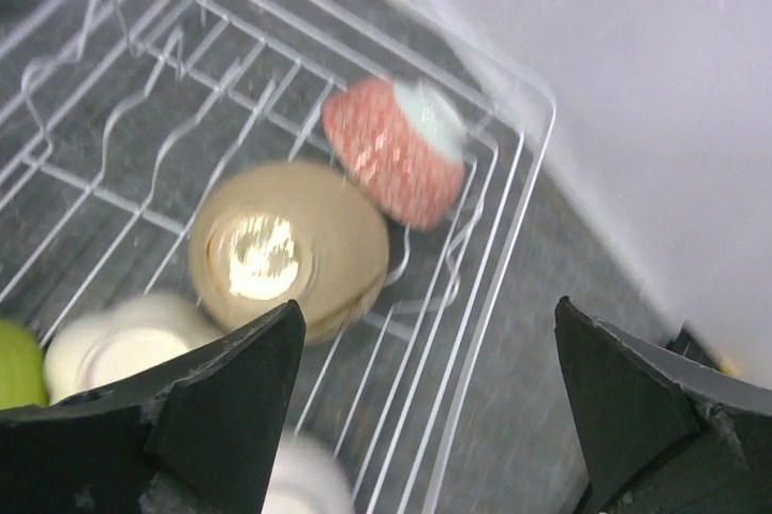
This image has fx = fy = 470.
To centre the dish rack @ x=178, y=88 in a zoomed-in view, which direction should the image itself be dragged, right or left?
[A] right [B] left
A
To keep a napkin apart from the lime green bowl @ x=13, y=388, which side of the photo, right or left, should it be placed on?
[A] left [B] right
B
